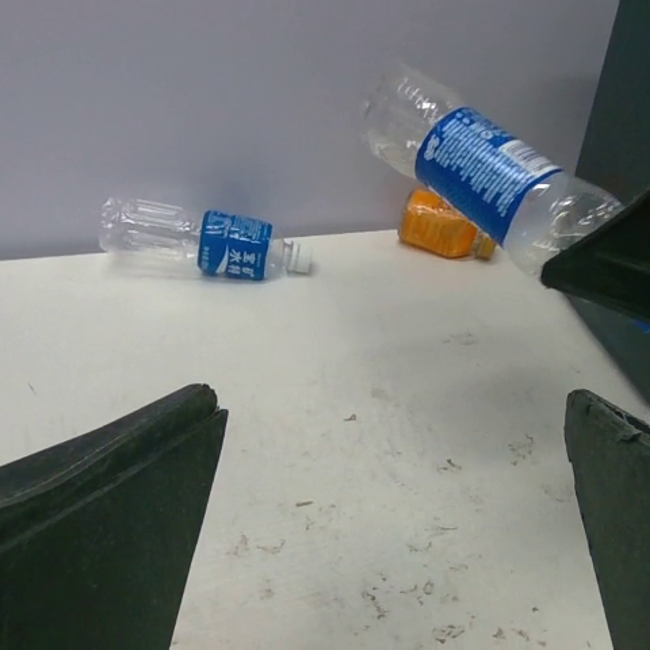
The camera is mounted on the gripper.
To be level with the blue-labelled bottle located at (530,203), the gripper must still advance 7.1 inches.
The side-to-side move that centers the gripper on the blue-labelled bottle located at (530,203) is 2.7 inches to the right.
